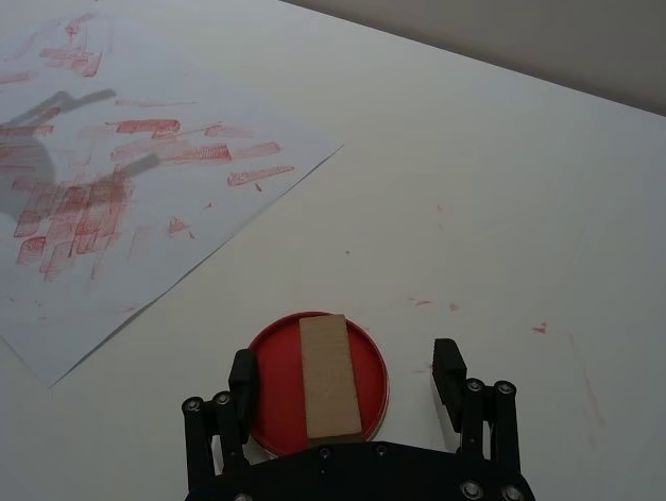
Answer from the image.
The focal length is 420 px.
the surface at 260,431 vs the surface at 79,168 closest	the surface at 260,431
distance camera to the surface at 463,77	33 cm
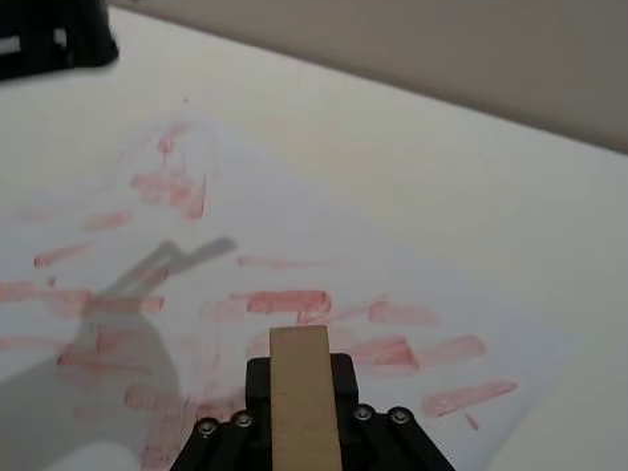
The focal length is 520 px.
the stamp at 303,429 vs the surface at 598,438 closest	the stamp at 303,429
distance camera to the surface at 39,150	35 cm
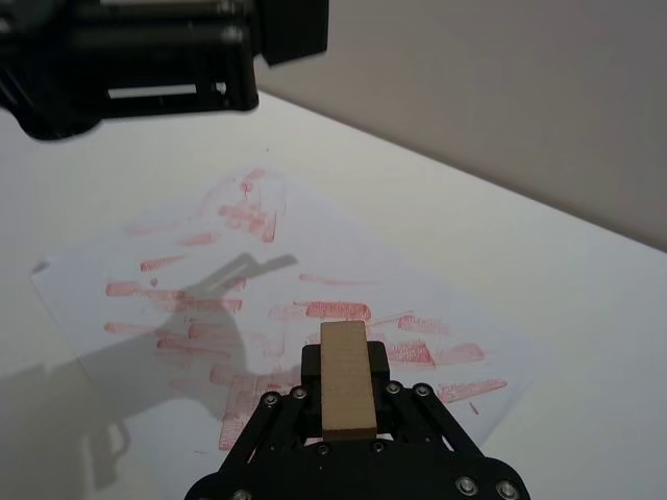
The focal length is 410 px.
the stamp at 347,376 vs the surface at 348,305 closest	the stamp at 347,376
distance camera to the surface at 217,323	26 cm
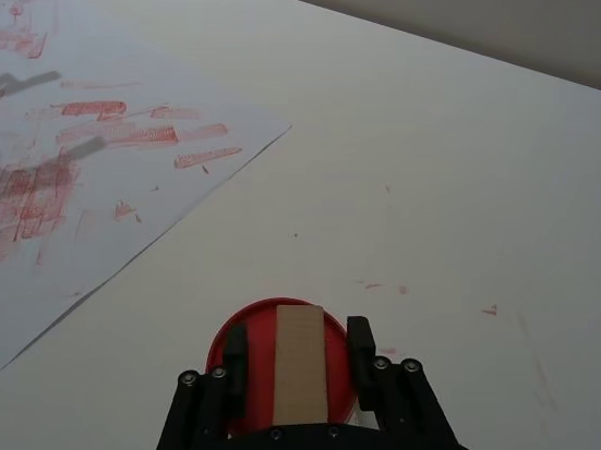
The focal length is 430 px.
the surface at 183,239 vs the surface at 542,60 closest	the surface at 183,239
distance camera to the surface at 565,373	20 cm
